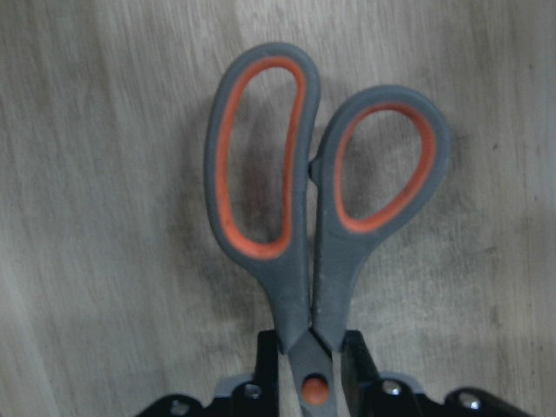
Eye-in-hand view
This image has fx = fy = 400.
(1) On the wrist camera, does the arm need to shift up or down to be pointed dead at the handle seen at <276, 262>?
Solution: Up
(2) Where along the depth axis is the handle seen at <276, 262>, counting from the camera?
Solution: Approx. 5.5 in
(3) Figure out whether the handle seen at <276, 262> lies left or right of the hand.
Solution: Left
